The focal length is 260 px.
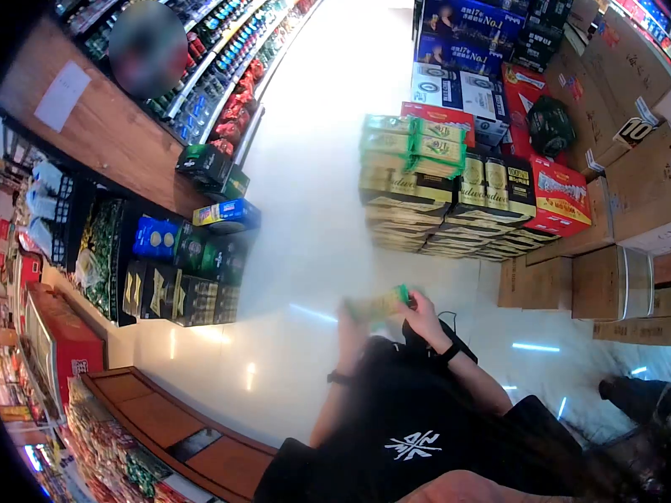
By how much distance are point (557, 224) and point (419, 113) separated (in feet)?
2.056

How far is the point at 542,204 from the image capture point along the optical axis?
60.5cm

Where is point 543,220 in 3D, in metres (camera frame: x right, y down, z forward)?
(0.670, -0.104, 0.633)

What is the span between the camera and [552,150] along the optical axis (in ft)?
2.031

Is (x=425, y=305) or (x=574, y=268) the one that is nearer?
(x=425, y=305)

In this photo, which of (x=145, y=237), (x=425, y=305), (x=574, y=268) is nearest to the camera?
(x=425, y=305)

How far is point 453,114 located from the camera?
0.797 meters

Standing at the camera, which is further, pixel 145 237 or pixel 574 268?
pixel 145 237

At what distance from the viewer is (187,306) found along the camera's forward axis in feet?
3.743

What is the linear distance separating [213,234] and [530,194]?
1.580m

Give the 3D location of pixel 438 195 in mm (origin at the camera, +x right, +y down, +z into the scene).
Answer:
(288, -158, 673)

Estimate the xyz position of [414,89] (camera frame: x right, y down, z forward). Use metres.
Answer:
(0.297, -0.642, 0.834)

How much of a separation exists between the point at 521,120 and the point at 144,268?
1753 millimetres

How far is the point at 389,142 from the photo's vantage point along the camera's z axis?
610 millimetres

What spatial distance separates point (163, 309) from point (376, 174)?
3.691 ft

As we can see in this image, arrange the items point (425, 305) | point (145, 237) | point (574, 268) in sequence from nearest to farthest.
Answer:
point (425, 305), point (574, 268), point (145, 237)

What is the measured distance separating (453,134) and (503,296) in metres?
1.142

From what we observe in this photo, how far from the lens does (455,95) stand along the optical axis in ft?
2.601

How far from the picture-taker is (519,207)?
621 mm

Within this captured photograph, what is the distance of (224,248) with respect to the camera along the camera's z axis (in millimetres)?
1454

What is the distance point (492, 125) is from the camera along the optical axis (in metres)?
0.779

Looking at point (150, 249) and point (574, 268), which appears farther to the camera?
point (150, 249)

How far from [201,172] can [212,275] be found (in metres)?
0.605
